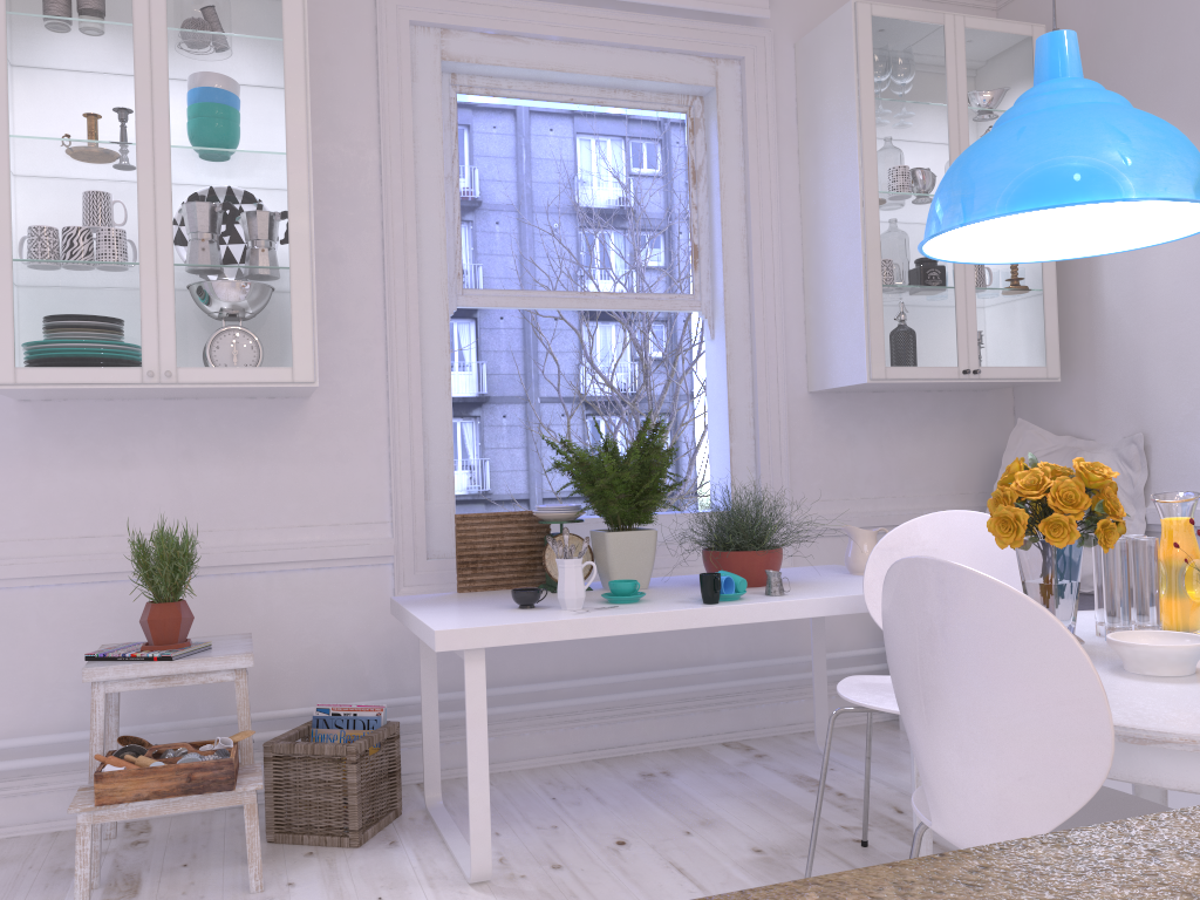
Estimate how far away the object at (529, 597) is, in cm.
271.9
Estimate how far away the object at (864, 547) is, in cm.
325.9
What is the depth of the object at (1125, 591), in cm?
192.7
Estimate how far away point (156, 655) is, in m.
2.696
